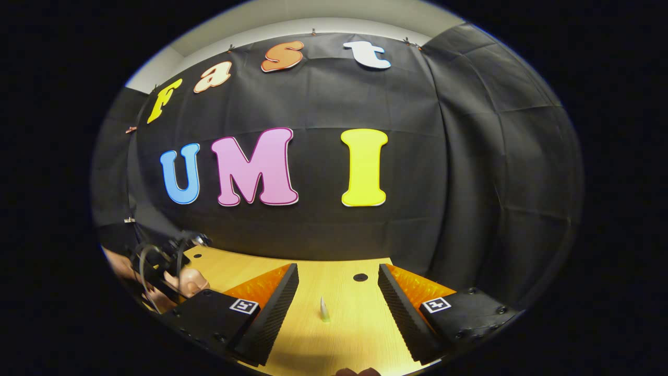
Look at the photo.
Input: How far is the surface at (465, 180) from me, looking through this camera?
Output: ~54 cm.
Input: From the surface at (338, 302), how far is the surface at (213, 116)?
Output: ~94 cm.
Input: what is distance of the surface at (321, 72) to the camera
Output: ~51 cm.
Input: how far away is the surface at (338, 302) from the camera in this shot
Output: ~42 cm.
